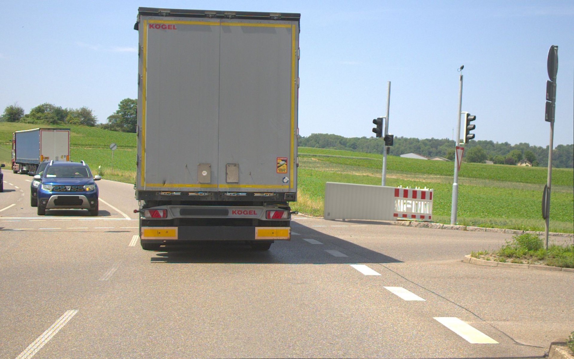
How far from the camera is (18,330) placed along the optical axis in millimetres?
9631

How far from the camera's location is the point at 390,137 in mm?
31029

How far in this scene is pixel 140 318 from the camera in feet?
34.7

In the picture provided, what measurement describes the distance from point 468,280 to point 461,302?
2.58 m

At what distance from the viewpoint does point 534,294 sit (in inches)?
523

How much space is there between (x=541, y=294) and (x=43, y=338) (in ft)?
22.4

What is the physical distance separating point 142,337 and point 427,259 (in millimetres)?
9368

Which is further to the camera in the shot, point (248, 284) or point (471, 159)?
point (471, 159)

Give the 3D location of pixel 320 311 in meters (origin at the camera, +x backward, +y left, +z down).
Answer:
(-11.35, -0.39, 1.49)

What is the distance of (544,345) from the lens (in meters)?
9.14

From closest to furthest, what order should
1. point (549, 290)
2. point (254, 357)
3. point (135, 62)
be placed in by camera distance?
point (254, 357)
point (549, 290)
point (135, 62)

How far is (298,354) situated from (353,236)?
16.3 meters

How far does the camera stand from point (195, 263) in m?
16.5

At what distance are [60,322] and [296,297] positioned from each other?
3202mm

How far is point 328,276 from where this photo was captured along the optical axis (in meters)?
15.0

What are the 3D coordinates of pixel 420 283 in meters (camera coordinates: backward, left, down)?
(-14.28, -1.88, 1.49)

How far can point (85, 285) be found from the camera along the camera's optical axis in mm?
13423

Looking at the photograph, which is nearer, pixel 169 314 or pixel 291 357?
pixel 291 357

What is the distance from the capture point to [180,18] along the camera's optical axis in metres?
15.6

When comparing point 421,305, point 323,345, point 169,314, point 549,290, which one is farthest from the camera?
point 549,290

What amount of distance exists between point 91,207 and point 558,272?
17622 millimetres

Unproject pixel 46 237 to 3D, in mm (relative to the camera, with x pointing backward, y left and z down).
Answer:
(-21953, 5121, 1306)

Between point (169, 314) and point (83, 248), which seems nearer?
point (169, 314)
